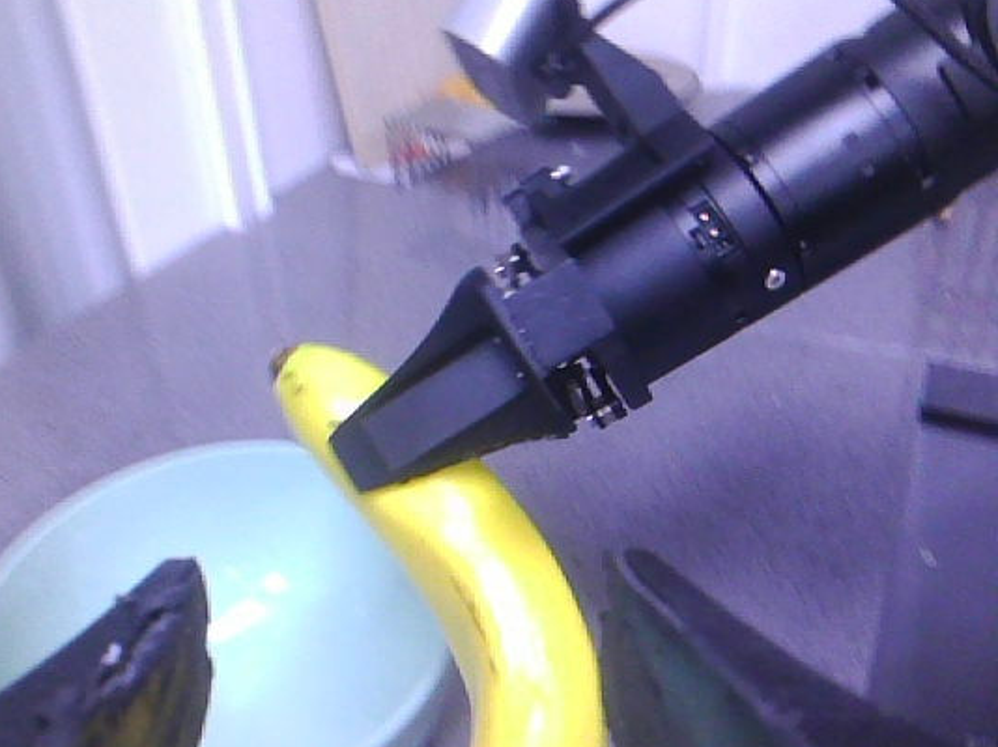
the bowl seen at (271, 607) distance (gripper tips) = 13.9 in
vertical error from the gripper's centerline to the banana seen at (522, 682), wrist view = 2.9 in down
left or right from the jaws to the banana seen at (522, 682) = right
jaw tips to the banana seen at (522, 682) forward along the gripper's pointing direction = 3.7 in
